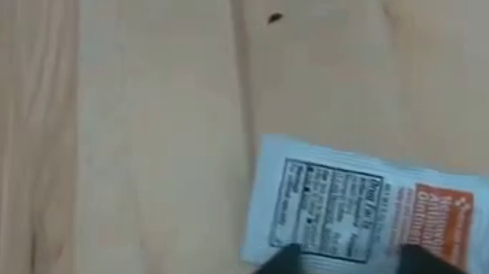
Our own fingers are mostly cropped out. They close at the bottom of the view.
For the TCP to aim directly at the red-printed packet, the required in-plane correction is 0.001 m to the left and 0.016 m up.
